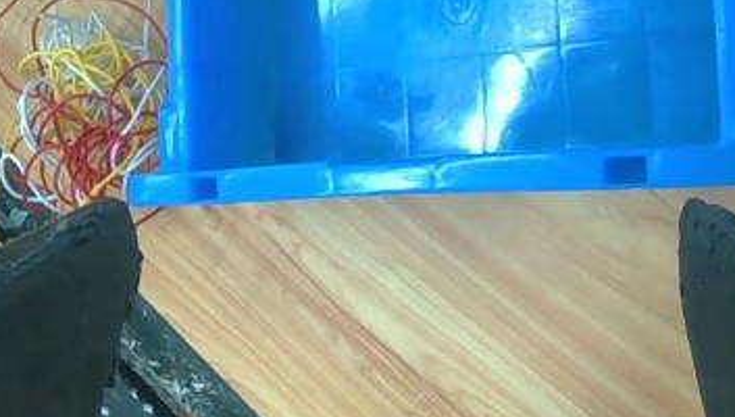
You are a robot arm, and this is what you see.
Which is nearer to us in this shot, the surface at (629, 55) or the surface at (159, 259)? surface at (629, 55)
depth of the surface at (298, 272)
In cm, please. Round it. 41
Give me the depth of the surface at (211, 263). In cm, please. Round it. 43
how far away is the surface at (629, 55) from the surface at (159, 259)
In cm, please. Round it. 25
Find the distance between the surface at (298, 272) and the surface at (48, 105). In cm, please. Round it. 14
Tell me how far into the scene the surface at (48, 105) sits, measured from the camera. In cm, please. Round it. 42
